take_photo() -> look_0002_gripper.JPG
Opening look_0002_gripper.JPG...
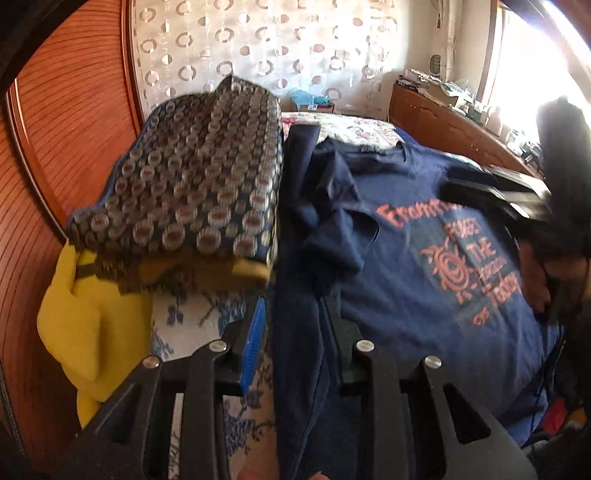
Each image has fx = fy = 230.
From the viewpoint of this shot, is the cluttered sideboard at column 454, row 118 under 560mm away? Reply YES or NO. NO.
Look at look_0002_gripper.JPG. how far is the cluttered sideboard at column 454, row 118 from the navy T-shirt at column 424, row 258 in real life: Just about 1694mm.
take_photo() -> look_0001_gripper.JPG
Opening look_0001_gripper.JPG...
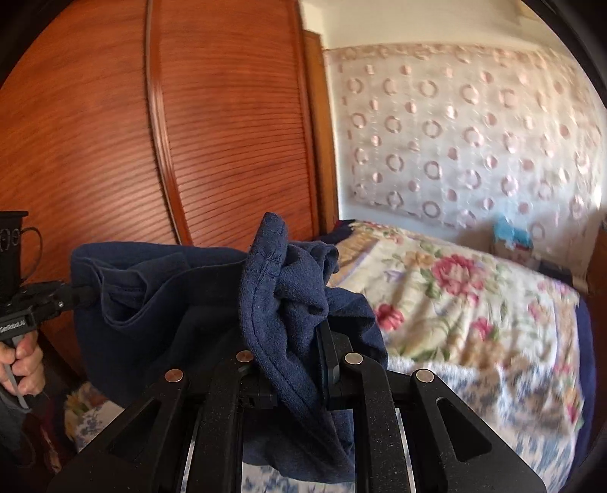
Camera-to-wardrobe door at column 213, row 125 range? It's roughly 711mm from the lens.
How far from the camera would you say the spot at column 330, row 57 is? That's 1574mm.
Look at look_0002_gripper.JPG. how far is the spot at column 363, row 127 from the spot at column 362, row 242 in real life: 1260mm
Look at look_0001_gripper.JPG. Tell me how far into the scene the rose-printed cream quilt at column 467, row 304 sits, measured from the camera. 673mm.
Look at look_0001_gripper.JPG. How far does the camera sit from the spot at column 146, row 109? Around 539mm.
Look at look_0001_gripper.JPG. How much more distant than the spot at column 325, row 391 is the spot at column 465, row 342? 477mm more distance.
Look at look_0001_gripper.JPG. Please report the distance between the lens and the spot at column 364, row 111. About 1659mm from the camera.
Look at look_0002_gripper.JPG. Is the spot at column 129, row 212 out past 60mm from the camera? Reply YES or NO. YES.
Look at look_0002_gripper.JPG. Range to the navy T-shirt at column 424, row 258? Maybe 220mm.
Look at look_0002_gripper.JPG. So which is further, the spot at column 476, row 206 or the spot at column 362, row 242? The spot at column 362, row 242 is the farther one.
